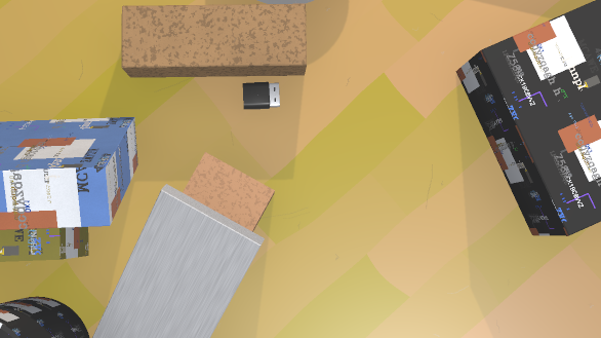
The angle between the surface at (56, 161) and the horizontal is 69 degrees.
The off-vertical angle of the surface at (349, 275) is 90 degrees.
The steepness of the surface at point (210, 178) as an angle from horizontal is 0 degrees.
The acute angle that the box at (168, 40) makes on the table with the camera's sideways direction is 1 degree.
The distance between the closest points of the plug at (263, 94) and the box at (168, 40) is 5 mm.
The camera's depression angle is 85 degrees.
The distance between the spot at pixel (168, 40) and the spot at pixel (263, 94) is 82 mm.
